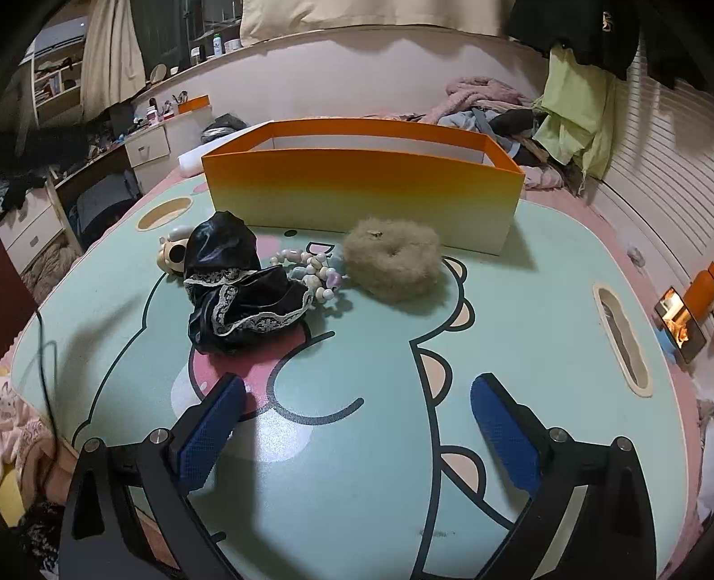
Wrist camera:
<question>Please identify which of pixel <326, 203> and pixel <378, 309> is nearest the camera.</question>
<answer>Pixel <378, 309>.</answer>
<question>Distance of pixel <132, 311> from the lens? Roughly is fine.</question>
<answer>Around 16cm.</answer>
<question>Would you say pixel <407, 189> lies more than 40cm from where the camera is? (yes/no)</question>
<answer>No.</answer>
<question>Where along the depth axis is pixel <540, 390>, counting from the camera? Roughly is fine.</question>
<answer>Around 12cm.</answer>
<question>How far does pixel <462, 302> lie from the point of view of this shot? Roughly is fine.</question>
<answer>Around 17cm.</answer>
